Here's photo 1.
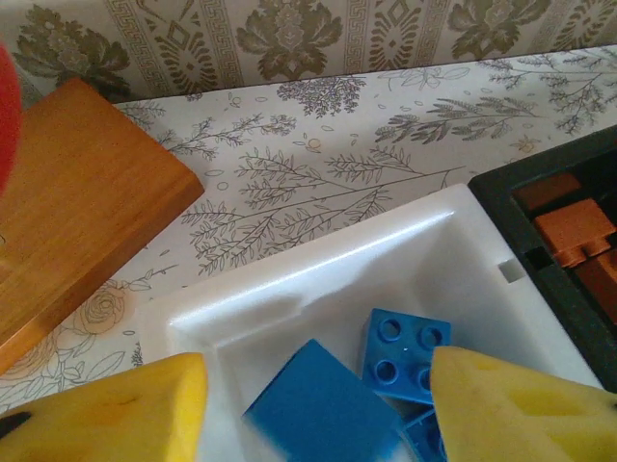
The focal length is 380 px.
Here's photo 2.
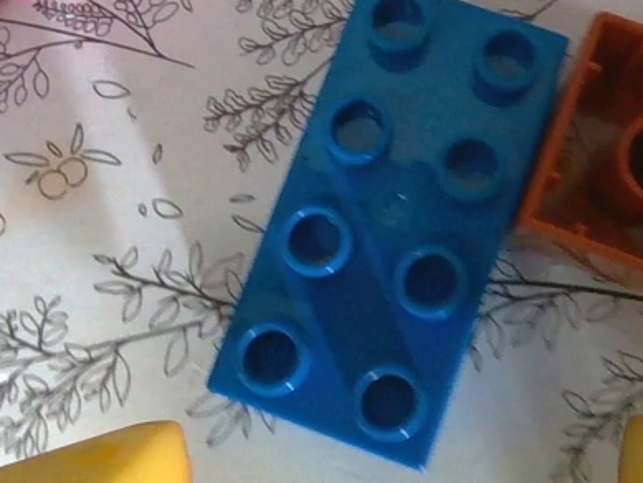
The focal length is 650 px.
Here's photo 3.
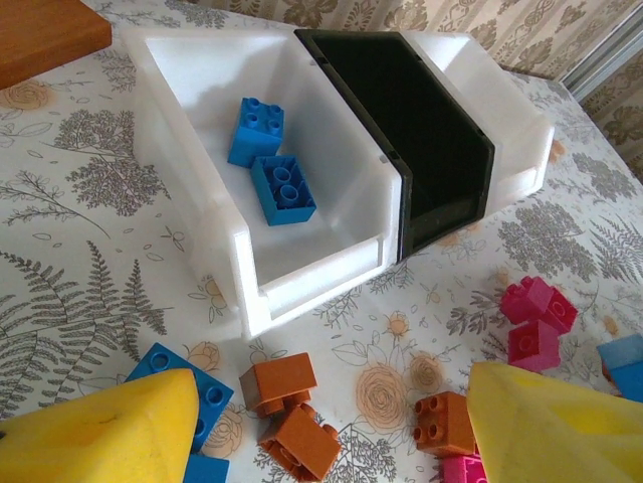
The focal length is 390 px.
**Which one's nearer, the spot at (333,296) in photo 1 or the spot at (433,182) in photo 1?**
the spot at (333,296) in photo 1

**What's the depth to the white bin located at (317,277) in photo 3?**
231mm

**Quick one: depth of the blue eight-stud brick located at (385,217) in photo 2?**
89mm

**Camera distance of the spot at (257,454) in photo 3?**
208mm

